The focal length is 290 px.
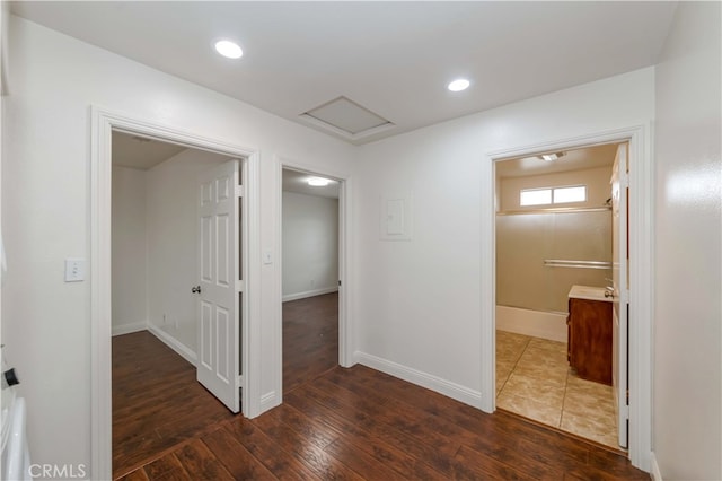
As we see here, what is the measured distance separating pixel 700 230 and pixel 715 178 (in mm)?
240

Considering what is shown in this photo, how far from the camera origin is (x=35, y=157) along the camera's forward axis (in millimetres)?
1435

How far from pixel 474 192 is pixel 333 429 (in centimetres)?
218

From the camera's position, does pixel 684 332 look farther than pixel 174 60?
No

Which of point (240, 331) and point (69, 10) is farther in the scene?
point (240, 331)

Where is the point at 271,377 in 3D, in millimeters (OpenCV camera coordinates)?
(-761, 1163, 2473)

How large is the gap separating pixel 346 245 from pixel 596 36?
247 cm

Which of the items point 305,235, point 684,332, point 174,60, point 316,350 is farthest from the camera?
point 305,235

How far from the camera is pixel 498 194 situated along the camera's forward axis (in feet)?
16.7

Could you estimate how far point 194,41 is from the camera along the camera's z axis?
1.58 meters

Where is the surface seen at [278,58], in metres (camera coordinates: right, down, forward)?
(-0.49, -1.08, 1.73)

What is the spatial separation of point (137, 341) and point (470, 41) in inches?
198

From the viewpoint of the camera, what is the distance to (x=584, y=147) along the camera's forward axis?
2.04 m

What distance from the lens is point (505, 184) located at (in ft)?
16.6

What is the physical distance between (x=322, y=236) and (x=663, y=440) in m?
6.69

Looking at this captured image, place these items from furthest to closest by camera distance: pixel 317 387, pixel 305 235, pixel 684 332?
pixel 305 235
pixel 317 387
pixel 684 332

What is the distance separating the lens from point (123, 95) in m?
1.71

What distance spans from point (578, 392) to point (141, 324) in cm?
567

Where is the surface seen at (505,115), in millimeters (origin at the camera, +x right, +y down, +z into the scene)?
(1154, -993, 2320)

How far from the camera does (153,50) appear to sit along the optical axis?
1654 mm

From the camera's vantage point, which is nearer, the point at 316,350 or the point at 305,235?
the point at 316,350

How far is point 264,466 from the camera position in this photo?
183 cm

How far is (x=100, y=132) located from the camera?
161cm
